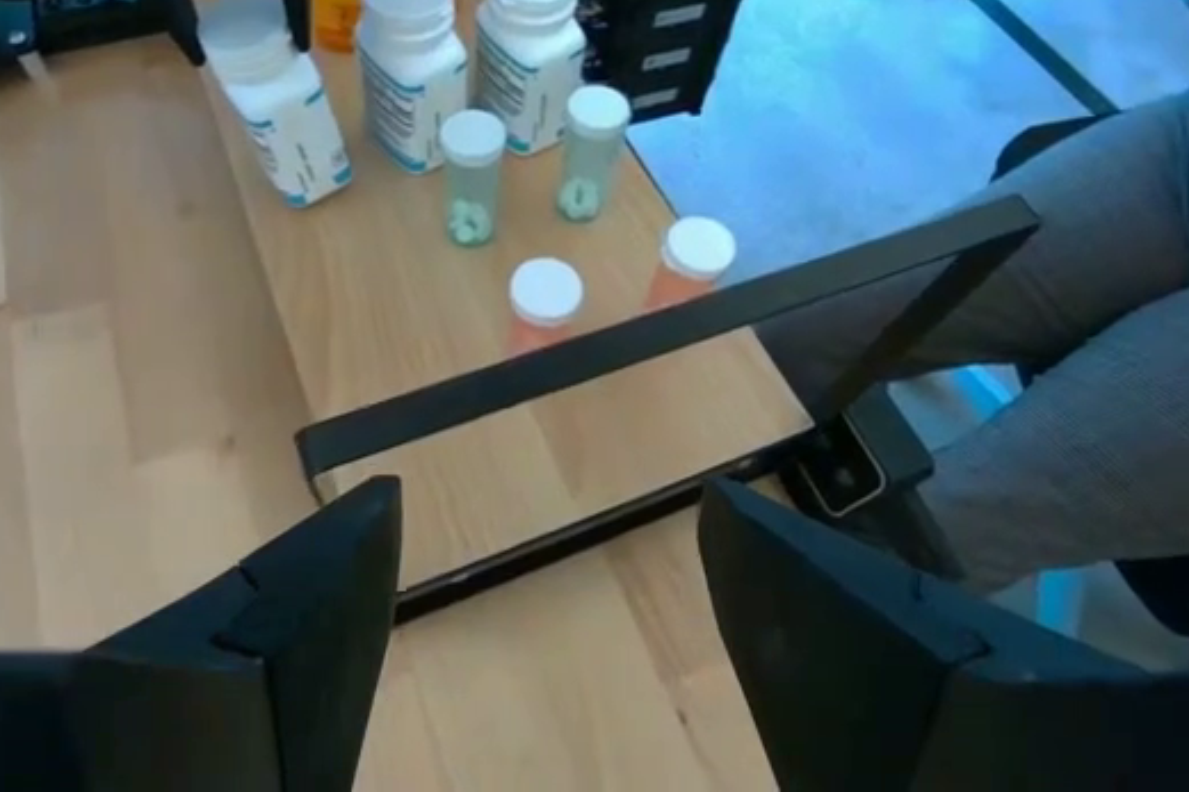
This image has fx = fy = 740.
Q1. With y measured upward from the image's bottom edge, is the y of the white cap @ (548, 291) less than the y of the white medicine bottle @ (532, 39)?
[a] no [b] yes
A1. [b]

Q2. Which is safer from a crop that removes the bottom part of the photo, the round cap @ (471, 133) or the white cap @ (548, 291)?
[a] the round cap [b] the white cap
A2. [a]

